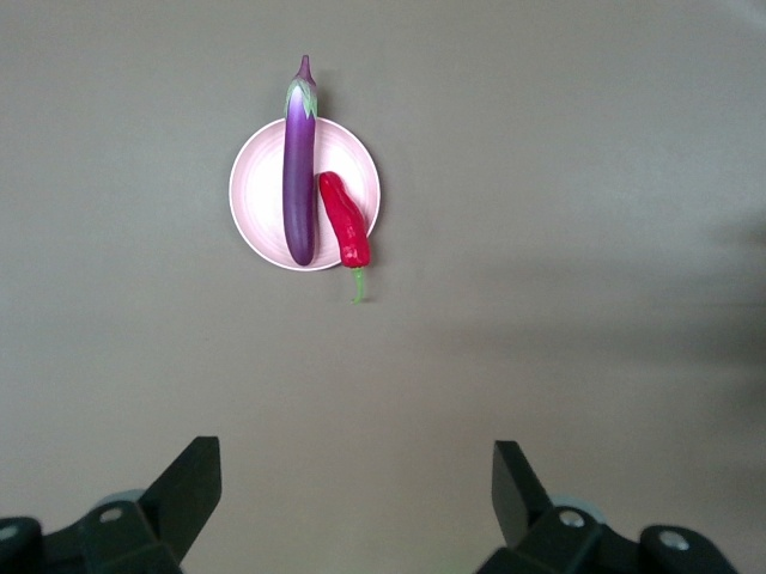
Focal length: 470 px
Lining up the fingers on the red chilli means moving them 4.3 centimetres left and 11.5 centimetres up.
